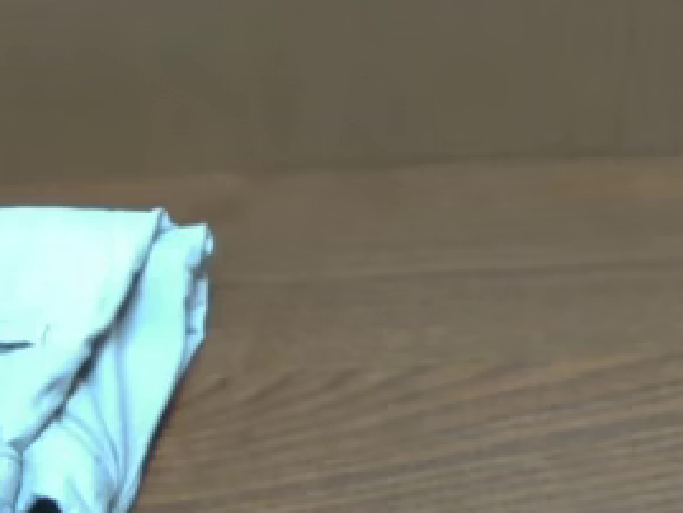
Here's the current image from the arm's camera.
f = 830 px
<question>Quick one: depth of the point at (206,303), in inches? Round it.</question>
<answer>The depth is 18 in.</answer>
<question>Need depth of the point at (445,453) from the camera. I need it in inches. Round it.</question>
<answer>It's about 14 in away.</answer>
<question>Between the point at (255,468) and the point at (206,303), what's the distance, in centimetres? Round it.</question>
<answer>It's about 13 cm.</answer>
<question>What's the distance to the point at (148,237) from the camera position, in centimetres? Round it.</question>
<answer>Somewhere near 41 cm.</answer>
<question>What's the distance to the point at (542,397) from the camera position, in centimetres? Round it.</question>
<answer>Around 38 cm.</answer>
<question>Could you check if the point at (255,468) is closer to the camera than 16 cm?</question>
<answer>No.</answer>
